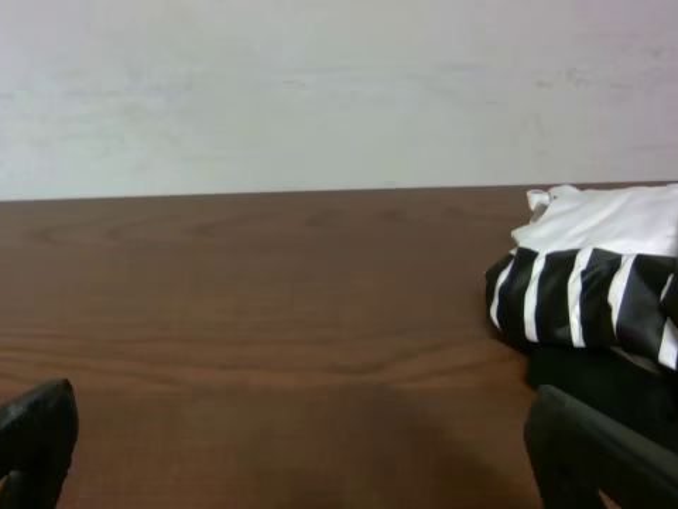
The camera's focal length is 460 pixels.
From where this photo was taken, how far away is the surface at (603, 362)? (Unit: millimetres)
Answer: approximately 287 millimeters
Can you tell how far the surface at (240, 120) is from the camera? (Unit: millimetres)
Answer: approximately 566 millimeters
I'd like the distance from the camera to the surface at (92, 314). (Unit: millimetres)
Answer: approximately 390 millimeters
Let me know whether the surface at (75, 345) is farther from the camera than 200 millimeters. Write 1 for yes and 0 for no.
Answer: 1
depth from camera for the surface at (209, 85)
(Unit: millimetres)
Answer: approximately 544 millimeters
Based on this photo, what's the distance between the surface at (92, 314) and the surface at (240, 120)? (Unit: millimetres)
Answer: approximately 299 millimeters
Please report the distance between the lens and the surface at (534, 44). (Unit: millimetres)
Answer: approximately 545 millimeters
